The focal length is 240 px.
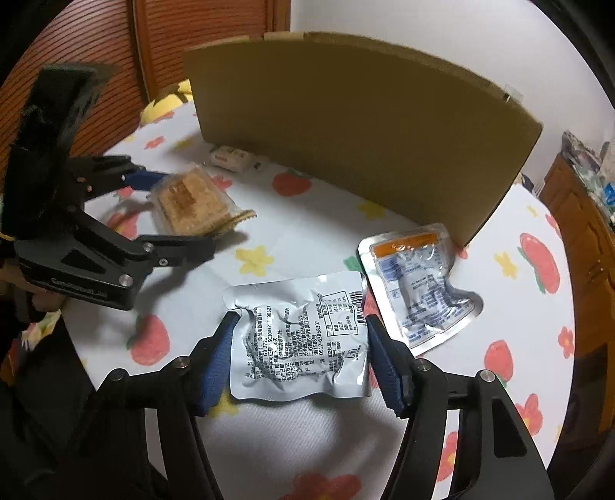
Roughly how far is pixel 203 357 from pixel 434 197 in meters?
0.165

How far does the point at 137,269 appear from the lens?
0.100 m

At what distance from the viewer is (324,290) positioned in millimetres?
107

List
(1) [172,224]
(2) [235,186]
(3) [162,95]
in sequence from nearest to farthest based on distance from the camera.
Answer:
1. (1) [172,224]
2. (2) [235,186]
3. (3) [162,95]

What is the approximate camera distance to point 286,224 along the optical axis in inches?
6.77

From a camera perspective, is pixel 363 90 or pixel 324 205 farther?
pixel 324 205

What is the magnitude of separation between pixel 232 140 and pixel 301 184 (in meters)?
0.094

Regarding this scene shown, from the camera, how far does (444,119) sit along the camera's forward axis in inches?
3.89

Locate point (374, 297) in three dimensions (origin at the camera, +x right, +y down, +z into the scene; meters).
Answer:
(0.045, 0.026, 0.137)

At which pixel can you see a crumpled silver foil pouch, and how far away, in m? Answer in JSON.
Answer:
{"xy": [304, 335], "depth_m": 0.094}

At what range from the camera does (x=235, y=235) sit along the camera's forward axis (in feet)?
0.544

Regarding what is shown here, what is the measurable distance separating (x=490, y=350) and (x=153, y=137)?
45.9 cm

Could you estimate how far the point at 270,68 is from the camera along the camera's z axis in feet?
0.427

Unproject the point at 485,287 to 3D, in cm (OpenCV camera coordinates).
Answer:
(14.4, 2.5, 14.2)

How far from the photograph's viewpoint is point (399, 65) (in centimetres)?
8.9

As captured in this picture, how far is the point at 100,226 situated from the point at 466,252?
0.842 feet

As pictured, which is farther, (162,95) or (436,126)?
(162,95)

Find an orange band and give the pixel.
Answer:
(405,244)

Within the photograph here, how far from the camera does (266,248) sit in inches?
6.29
